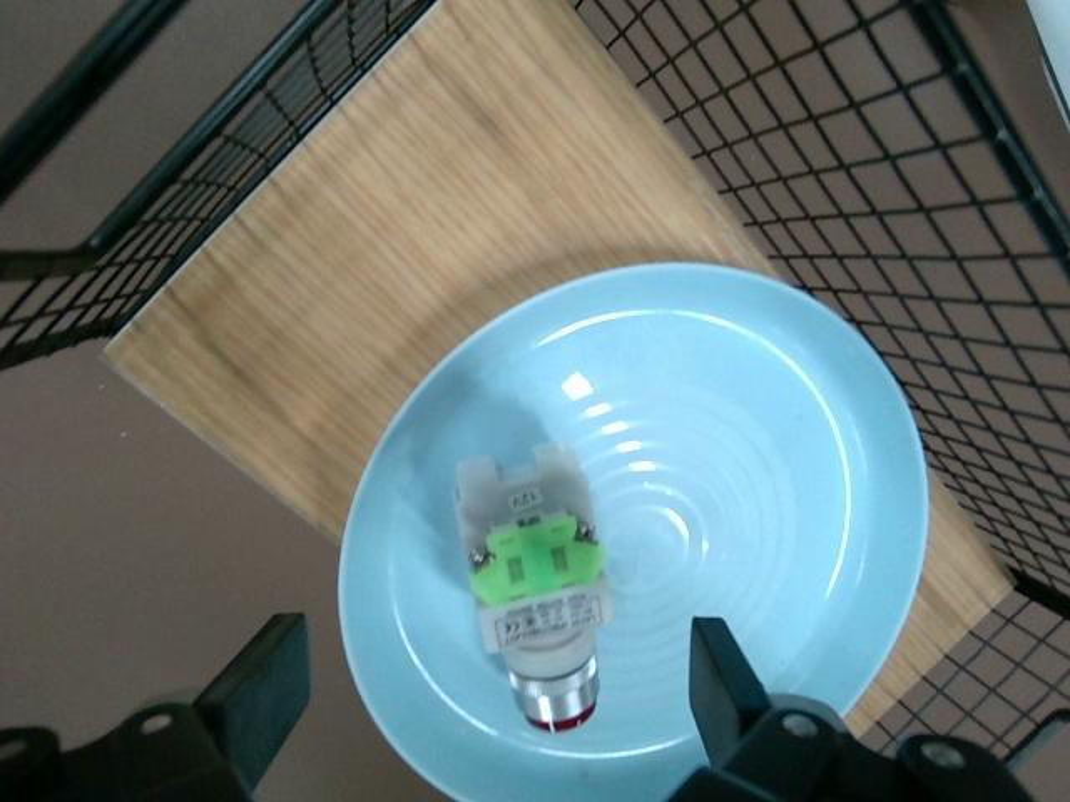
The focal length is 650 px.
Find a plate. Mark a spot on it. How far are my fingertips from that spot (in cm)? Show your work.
Where the fingertips would meet: at (499, 653), depth ~ 16.4 cm
Plate: at (753, 433), depth ~ 20.6 cm
Ahead = object depth - fingertip depth = 20.6 - 16.4 = 4.2 cm
Right of the fingertips ~ 7.8 cm
Down from the fingertips ~ -5.4 cm
Distance = sqrt(ahead**2 + right**2 + down**2) = sqrt(4.2**2 + 7.8**2 + (-5.4)**2) = 10.4 cm
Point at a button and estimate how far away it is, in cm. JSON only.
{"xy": [537, 577], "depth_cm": 17.4}
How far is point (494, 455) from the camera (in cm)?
19.3
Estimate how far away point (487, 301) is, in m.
0.19
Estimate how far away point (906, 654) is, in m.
0.25
